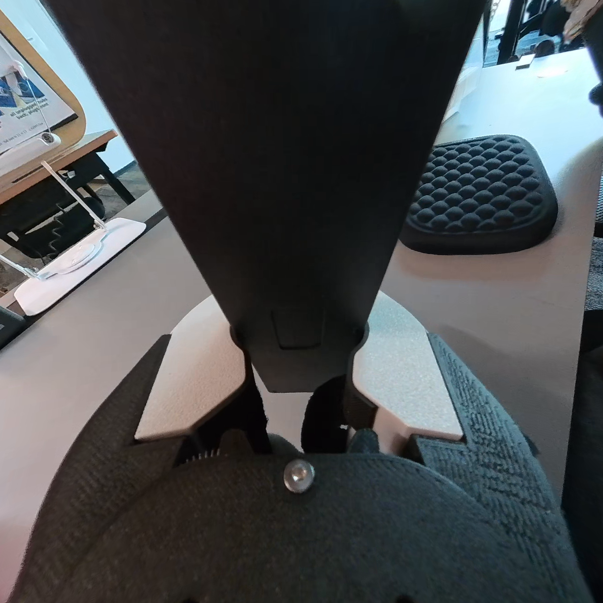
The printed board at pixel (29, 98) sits 349 millimeters from the camera.
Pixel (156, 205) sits 531 millimeters from the camera.
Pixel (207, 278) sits 69 millimeters from the camera.
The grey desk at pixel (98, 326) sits 319 millimeters from the camera.
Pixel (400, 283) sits 222 millimeters from the camera.
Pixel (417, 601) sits 36 millimeters from the camera.
